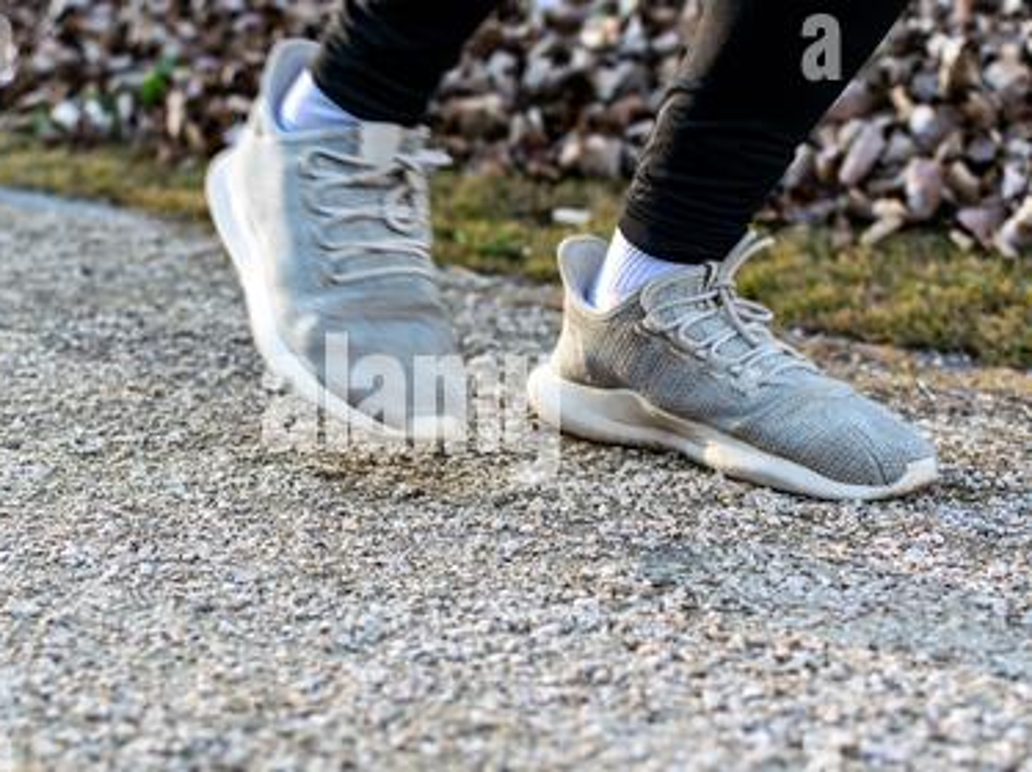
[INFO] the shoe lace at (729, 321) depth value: 1.69 metres.
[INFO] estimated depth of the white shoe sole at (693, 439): 1.70 metres.
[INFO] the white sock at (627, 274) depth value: 1.69 metres.
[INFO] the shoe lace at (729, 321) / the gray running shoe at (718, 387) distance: 0.05 metres.
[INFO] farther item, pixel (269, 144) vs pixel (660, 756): Pixel (269, 144).
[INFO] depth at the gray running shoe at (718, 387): 1.67 metres.
